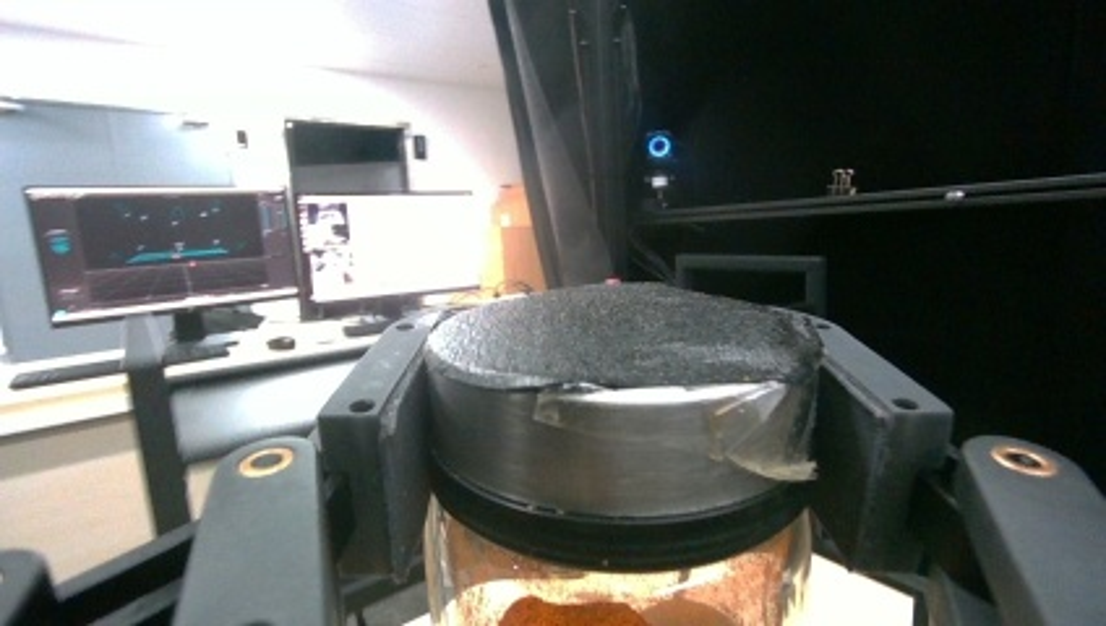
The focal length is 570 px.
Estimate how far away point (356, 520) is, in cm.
7.3
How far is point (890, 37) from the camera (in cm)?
111.2
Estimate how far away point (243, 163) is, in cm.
302.7
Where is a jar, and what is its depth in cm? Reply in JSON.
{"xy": [624, 395], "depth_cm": 6.6}
